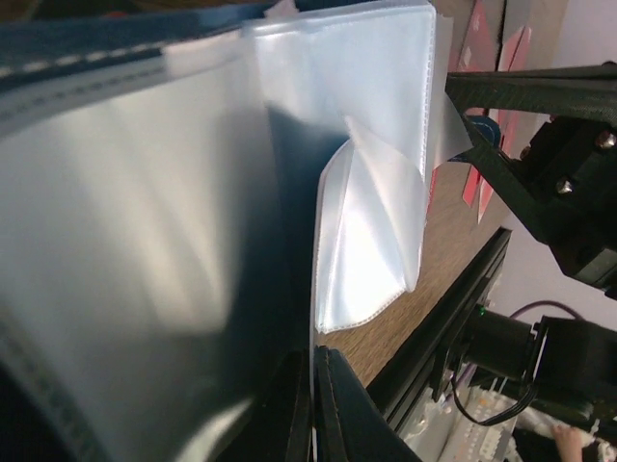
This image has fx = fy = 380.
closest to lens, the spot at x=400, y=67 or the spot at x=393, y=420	The spot at x=400, y=67.
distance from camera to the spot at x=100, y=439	72 millimeters.
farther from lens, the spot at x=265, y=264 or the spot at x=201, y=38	The spot at x=265, y=264.
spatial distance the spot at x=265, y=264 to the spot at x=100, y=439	51 millimeters.
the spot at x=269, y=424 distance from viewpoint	59 millimeters.
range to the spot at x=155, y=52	61 millimeters.
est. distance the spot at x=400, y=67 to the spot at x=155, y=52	69 millimeters.
